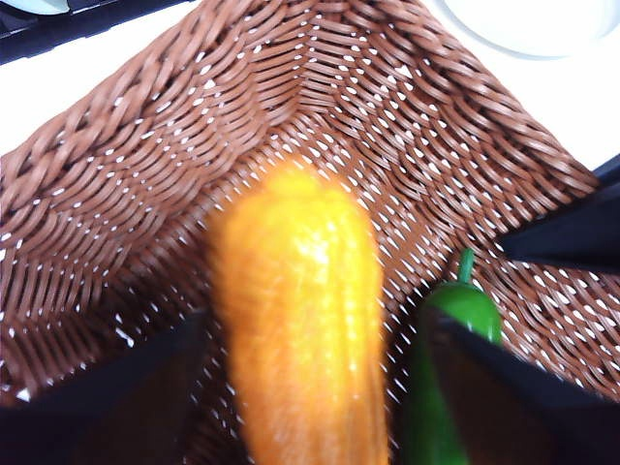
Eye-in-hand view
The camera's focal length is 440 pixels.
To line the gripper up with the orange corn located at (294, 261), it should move 0.8 cm to the left and 0.8 cm up.
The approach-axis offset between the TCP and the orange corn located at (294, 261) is 2.8 cm.
